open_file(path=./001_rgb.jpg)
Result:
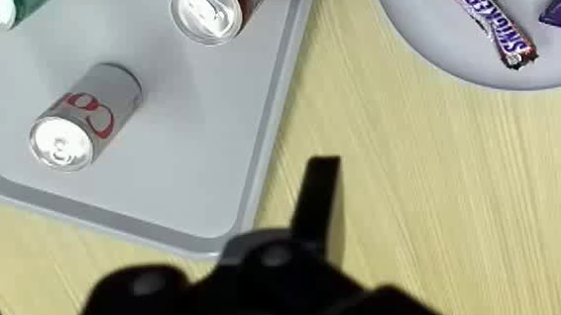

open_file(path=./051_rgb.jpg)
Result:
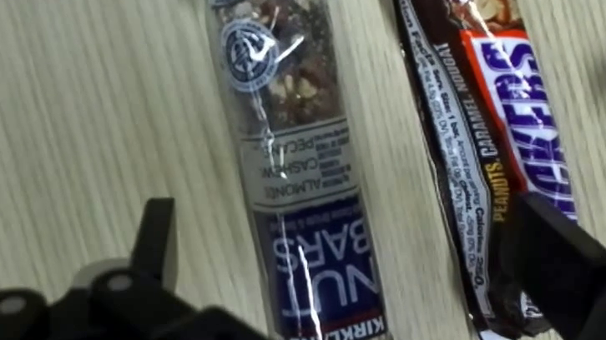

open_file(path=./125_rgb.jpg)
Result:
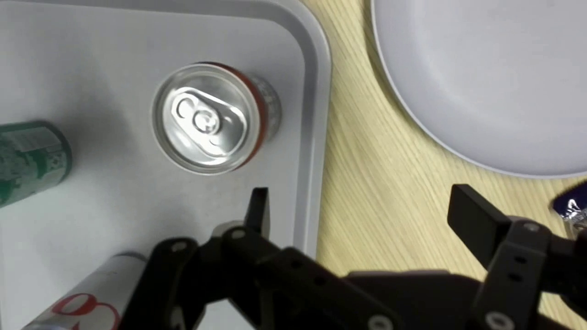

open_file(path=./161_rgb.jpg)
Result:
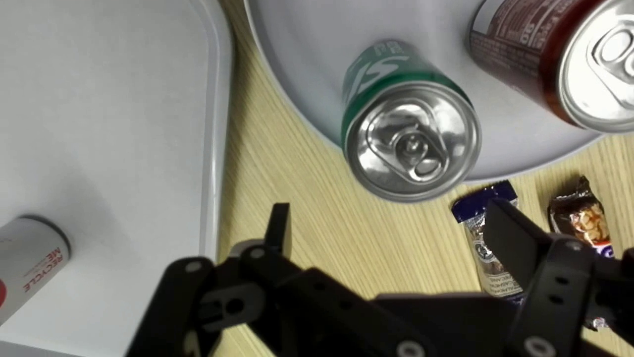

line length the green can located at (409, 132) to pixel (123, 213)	10in
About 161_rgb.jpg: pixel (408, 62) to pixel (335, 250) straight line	7in
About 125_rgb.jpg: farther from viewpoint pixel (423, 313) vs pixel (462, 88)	pixel (462, 88)
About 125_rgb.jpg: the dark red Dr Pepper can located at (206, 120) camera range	6in
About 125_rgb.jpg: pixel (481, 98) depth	10in
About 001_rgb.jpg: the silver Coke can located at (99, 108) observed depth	25in
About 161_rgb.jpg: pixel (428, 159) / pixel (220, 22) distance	6in
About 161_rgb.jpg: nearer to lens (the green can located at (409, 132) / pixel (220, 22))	the green can located at (409, 132)
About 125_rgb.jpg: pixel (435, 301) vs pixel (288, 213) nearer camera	pixel (435, 301)
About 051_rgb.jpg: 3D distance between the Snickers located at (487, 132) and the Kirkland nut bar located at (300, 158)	2in
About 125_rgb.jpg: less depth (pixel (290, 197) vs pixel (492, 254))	pixel (492, 254)
